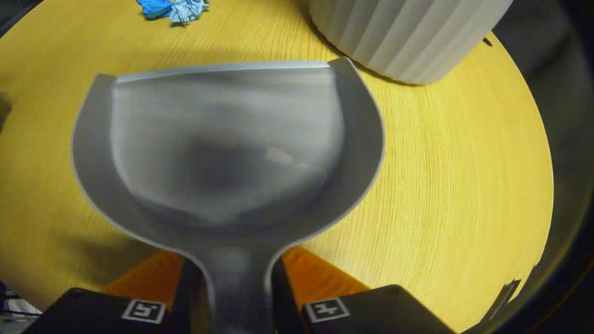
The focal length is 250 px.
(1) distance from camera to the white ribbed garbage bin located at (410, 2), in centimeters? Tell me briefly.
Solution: The white ribbed garbage bin located at (410, 2) lies at roughly 12.6 centimeters from the camera.
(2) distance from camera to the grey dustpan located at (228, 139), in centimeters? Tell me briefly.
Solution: The grey dustpan located at (228, 139) lies at roughly 15.3 centimeters from the camera.
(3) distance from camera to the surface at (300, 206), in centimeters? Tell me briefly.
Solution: The surface at (300, 206) lies at roughly 15.1 centimeters from the camera.
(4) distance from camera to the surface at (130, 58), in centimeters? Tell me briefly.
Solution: The surface at (130, 58) lies at roughly 16.6 centimeters from the camera.
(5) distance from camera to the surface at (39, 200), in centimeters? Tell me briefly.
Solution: The surface at (39, 200) lies at roughly 10.8 centimeters from the camera.
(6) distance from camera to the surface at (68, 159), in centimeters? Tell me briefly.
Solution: The surface at (68, 159) lies at roughly 12.6 centimeters from the camera.
